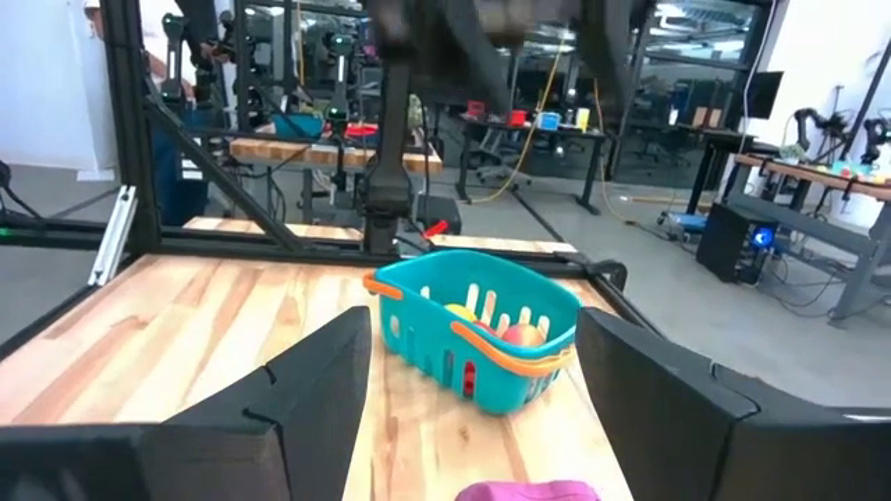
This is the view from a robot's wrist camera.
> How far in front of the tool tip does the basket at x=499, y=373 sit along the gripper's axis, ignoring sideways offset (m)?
About 0.257 m.
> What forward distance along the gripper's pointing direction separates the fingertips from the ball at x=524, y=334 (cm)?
About 34.9 cm.
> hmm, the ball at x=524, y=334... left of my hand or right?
Right.
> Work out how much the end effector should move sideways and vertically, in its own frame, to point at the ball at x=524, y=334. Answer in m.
Right: 0.077 m, then down: 0.215 m.
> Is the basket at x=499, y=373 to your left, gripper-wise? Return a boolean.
False
